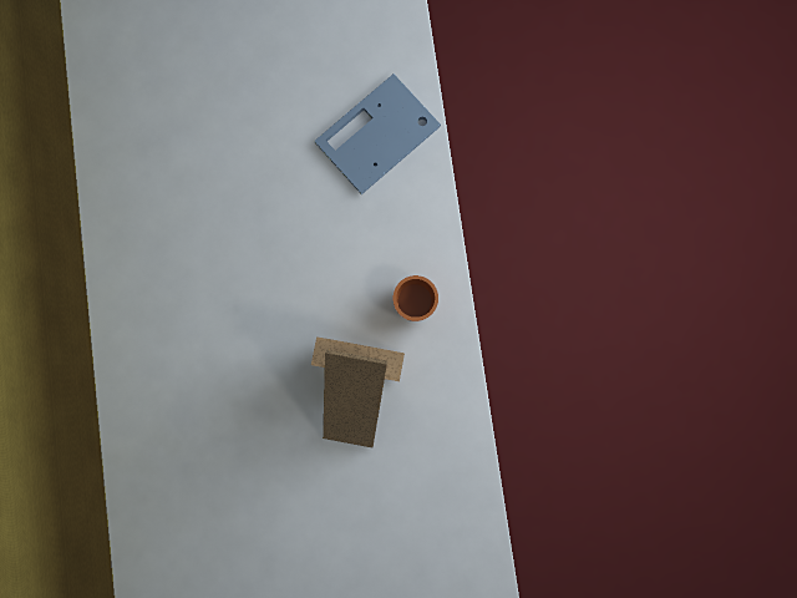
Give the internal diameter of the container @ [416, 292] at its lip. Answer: 50 millimetres
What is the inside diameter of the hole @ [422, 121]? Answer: 14 millimetres
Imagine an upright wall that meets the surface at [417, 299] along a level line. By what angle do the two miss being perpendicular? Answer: 0 deg
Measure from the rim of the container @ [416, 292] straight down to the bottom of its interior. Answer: 43 millimetres
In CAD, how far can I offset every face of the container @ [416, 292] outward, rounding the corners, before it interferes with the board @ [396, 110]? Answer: 140 millimetres
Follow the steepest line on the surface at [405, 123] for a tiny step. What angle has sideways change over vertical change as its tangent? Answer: 90 deg
